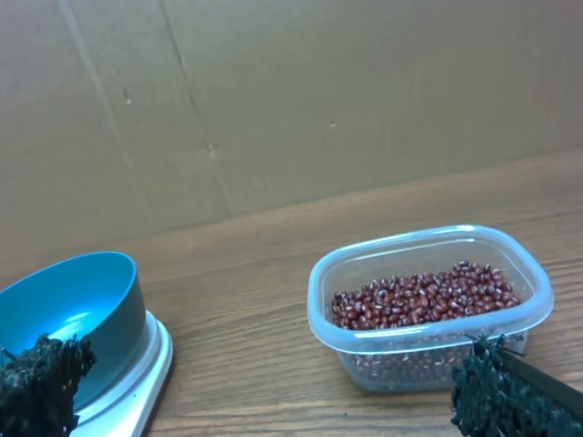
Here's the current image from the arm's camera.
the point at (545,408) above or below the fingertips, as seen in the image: below
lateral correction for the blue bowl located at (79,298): left
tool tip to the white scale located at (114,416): 27cm
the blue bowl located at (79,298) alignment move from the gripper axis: left by 20cm, down by 17cm
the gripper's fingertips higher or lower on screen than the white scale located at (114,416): higher
